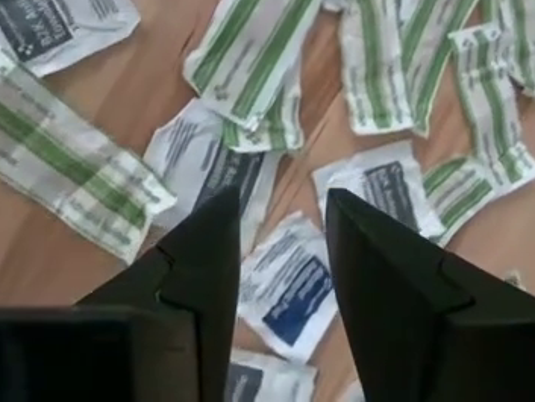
The packet @ (0, 119) never gets reached by a sideways scan starting at the image centre if the scan goes which way, right or left?
[1] left
[2] right
Answer: [2]
To carry something from the packet @ (0, 119) over to the white sachet @ (287, 298), which direction in the camera image does the arm travel, right or left?
[1] left
[2] right
Answer: [2]
Suppose the image is a map with north at the top. Is the white sachet @ (287, 298) north of the packet @ (0, 119)?
[1] no
[2] yes
Answer: [1]
